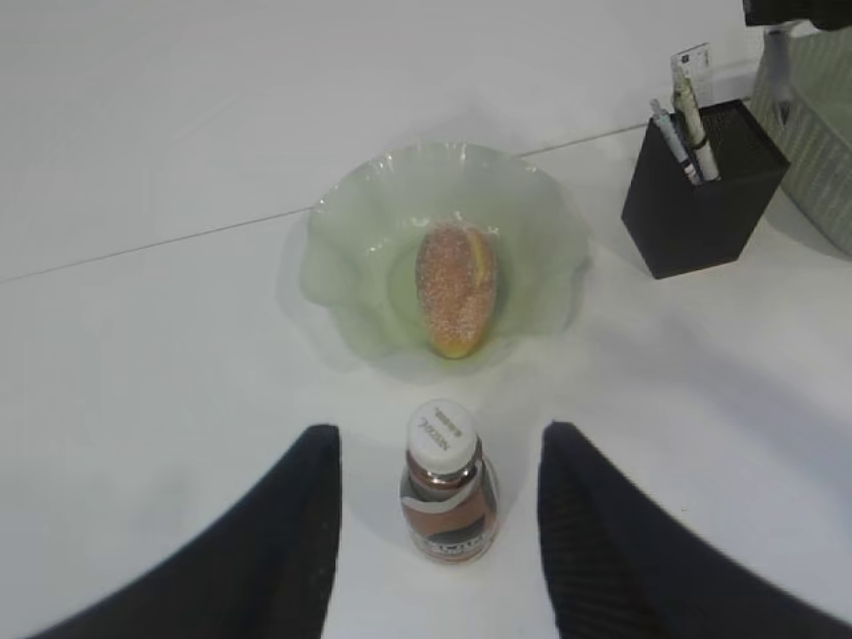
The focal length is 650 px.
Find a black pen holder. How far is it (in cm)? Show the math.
Position in the image: (684, 226)
Edge pixels: (623, 208), (787, 166)
Apparent size = sqrt((787 - 623)^2 + (208 - 166)^2) = 169 px
Physical size: about 13.0 cm
Distance = focal length * physical size / apparent size = 650 * 13.0 / 169 = 50.0 cm
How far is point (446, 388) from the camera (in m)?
0.492
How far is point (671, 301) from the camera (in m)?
0.522
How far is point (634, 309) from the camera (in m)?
0.520
